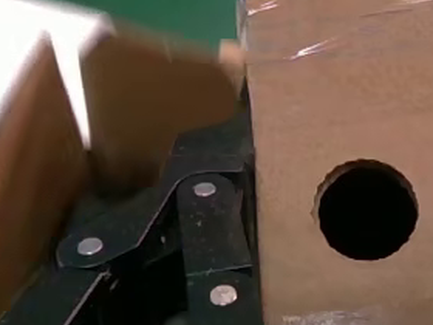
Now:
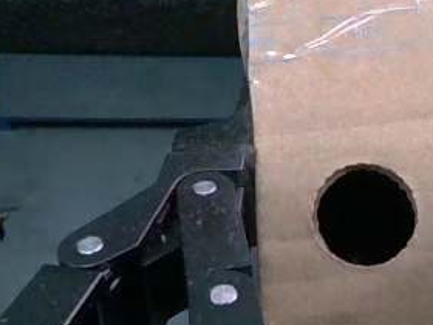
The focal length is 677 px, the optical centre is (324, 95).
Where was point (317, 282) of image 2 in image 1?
moved
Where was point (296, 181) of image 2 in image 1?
moved
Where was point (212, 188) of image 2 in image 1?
on the gripper
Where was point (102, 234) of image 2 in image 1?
on the gripper
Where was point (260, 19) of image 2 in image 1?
moved
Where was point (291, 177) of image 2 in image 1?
moved
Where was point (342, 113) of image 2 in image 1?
moved
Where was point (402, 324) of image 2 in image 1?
moved
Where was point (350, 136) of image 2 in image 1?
moved
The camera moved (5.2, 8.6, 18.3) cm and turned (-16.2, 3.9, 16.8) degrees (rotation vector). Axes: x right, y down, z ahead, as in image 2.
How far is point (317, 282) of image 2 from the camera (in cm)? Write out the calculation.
In image 1: it moved, so can't triangulate
Estimated depth ≈ 12.3 cm
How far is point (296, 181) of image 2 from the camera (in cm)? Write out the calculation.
In image 1: it moved, so can't triangulate
Estimated depth ≈ 12.8 cm
